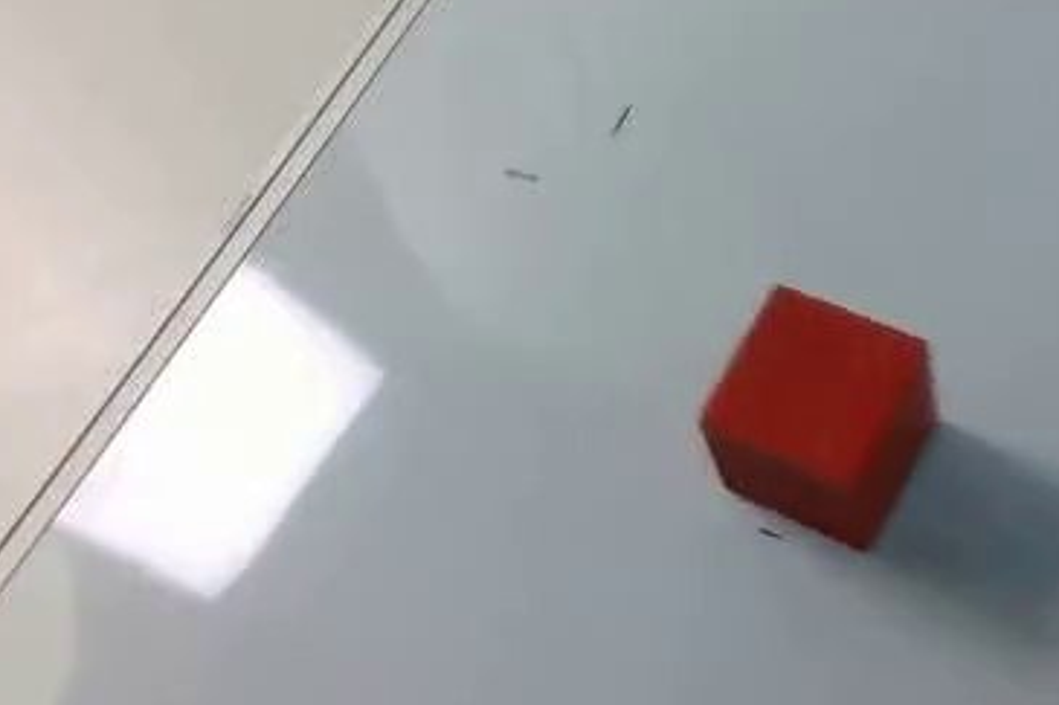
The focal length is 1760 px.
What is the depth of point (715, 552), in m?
0.521
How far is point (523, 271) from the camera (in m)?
0.586
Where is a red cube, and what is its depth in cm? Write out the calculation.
Pixel: (819, 422)
Edge pixels: (773, 509), (868, 319)
Size in the image = sqrt((868 - 773)**2 + (509 - 319)**2) = 212 px
Actual size ~ 6.2 cm
Depth = focal length * actual size / size in the image = 1760 * 6.2 / 212 = 51.5 cm
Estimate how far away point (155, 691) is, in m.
0.550
